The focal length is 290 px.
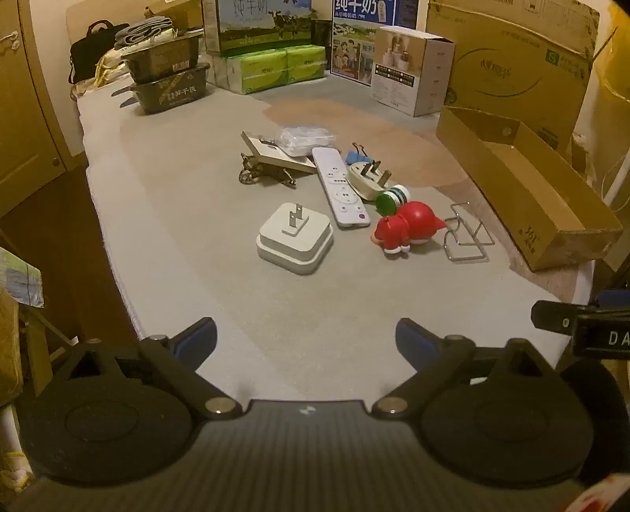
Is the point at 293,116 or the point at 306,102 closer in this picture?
the point at 293,116

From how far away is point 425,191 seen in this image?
37.4cm

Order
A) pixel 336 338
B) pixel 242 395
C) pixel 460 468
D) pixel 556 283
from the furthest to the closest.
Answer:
pixel 556 283
pixel 336 338
pixel 242 395
pixel 460 468

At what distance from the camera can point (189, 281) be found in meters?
0.27

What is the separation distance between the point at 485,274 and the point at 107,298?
41.87 inches

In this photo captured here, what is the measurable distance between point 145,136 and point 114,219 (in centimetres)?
25.2

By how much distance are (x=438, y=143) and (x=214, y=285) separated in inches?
17.68

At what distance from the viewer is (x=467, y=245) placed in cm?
30.7

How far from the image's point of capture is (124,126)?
54.5 centimetres

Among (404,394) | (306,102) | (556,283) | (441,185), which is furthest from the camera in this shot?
(306,102)

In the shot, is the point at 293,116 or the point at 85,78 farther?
the point at 85,78

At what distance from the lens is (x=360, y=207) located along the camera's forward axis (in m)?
0.33

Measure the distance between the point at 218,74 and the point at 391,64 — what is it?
1.435ft

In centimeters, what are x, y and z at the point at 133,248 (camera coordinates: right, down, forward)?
(-20.1, -0.1, 29.7)

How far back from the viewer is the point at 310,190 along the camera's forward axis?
0.36m

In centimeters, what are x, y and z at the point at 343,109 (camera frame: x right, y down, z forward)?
(7.6, -29.1, 55.7)

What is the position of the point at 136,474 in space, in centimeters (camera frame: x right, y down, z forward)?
(-3.1, 4.1, 3.5)

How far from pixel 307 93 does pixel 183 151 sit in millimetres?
342

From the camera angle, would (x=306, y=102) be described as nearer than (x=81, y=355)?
No

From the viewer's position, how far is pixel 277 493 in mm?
37

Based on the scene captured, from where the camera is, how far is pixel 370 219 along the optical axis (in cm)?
33.2

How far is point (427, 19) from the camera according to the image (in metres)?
0.49

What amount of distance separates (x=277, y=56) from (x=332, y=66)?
0.22 metres
